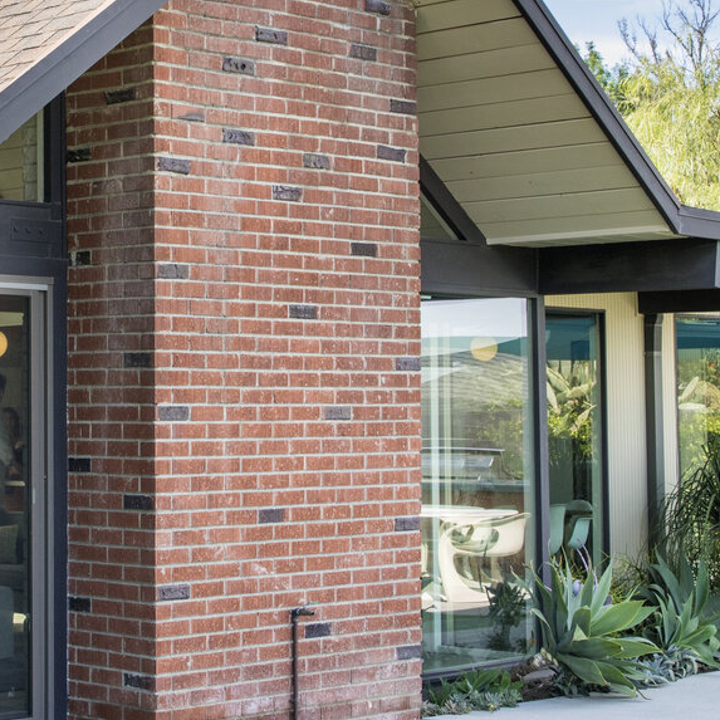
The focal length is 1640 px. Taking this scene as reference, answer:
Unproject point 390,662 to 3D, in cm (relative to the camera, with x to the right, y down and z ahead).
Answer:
(15, 151, 836)

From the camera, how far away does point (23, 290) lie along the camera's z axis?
25.2ft

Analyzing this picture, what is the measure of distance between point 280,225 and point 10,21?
66.0 inches

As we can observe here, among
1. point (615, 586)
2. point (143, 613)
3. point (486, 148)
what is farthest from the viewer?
point (615, 586)

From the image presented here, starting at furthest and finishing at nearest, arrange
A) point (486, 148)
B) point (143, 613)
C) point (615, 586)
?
point (615, 586), point (486, 148), point (143, 613)

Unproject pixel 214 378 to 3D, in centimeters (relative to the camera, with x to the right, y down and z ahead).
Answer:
(-67, 9, 757)

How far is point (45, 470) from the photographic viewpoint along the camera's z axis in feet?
25.4

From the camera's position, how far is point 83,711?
768 centimetres

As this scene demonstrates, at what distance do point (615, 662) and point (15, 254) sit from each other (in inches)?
158

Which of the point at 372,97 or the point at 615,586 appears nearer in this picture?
the point at 372,97

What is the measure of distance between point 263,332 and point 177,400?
598 millimetres

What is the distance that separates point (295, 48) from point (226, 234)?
103 centimetres

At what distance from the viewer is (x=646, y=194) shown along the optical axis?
8.78 meters

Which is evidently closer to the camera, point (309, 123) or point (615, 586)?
point (309, 123)

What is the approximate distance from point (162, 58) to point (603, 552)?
5.58 m

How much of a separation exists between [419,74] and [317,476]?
231cm

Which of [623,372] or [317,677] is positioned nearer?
[317,677]

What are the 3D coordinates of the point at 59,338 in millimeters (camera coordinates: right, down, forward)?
(-1425, -101, 7774)

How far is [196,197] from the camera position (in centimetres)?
750

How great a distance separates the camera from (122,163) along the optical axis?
7.47 m

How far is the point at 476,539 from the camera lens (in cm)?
965

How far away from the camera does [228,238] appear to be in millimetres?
7621

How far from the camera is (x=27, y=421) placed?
7.70 m
